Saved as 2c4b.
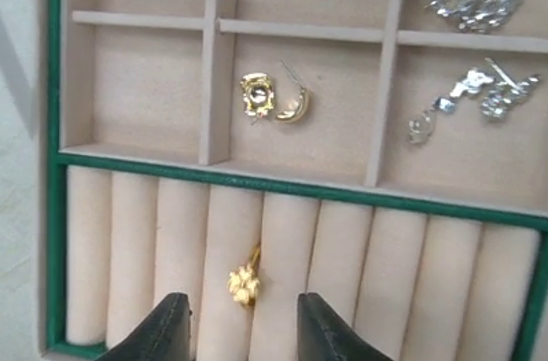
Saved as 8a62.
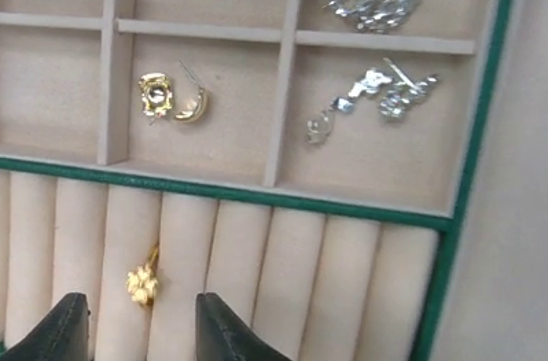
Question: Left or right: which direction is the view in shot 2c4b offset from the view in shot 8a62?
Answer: left

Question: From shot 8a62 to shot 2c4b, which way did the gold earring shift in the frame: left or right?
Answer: right

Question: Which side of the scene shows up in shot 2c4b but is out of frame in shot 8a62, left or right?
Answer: left

